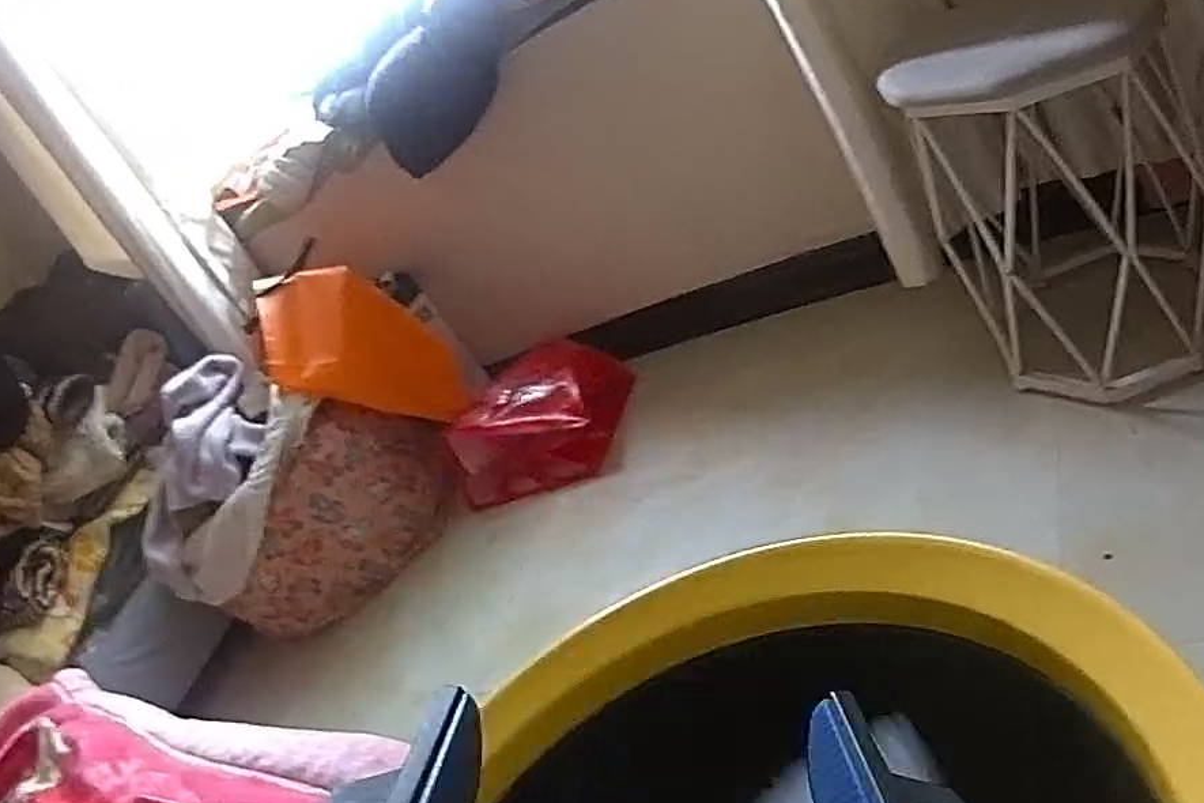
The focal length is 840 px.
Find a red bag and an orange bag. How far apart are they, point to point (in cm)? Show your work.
Red bag: pixel (539, 426), depth ≈ 146.9 cm
Orange bag: pixel (335, 334), depth ≈ 144.5 cm
Difference across the image ≈ 42.2 cm
Depth difference = 146.9 - 144.5 = 2.4 cm
Total distance = √(difference across the image² + depth difference²) = √(42.2² + 2.4²) = 42.3 cm
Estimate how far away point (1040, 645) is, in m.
0.189
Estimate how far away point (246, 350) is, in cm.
160.2
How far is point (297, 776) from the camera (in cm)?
36.9
